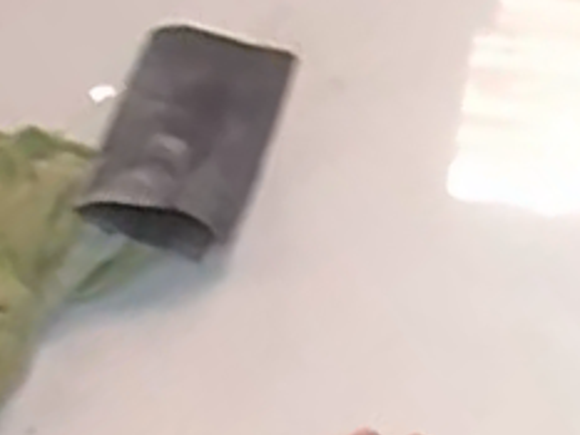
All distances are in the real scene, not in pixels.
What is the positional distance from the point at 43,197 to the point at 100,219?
0.101 ft

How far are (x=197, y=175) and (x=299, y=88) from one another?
0.083 meters

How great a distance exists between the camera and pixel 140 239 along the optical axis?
1.951 feet

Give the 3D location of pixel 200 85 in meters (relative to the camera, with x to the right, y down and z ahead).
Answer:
(-0.041, -0.061, 0.643)

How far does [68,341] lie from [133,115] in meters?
0.102

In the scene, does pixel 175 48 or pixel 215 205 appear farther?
pixel 175 48

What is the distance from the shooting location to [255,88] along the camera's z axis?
2.122ft

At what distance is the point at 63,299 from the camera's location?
596 millimetres

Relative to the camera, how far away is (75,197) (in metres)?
0.597

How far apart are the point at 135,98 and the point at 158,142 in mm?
44

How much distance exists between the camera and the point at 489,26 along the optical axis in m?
2.655

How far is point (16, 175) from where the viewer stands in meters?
0.619

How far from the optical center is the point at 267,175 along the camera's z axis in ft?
2.034

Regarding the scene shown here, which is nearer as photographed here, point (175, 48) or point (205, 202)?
point (205, 202)

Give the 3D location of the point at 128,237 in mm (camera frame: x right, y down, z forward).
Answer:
(-68, 8, 594)

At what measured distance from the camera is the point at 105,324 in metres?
0.597

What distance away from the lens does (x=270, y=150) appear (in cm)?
62.4

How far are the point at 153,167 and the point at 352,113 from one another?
0.351 feet

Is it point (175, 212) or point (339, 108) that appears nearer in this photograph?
point (175, 212)

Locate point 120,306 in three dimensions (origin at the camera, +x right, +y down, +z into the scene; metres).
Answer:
(-0.071, 0.037, 0.597)

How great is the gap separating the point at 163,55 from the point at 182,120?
62 mm
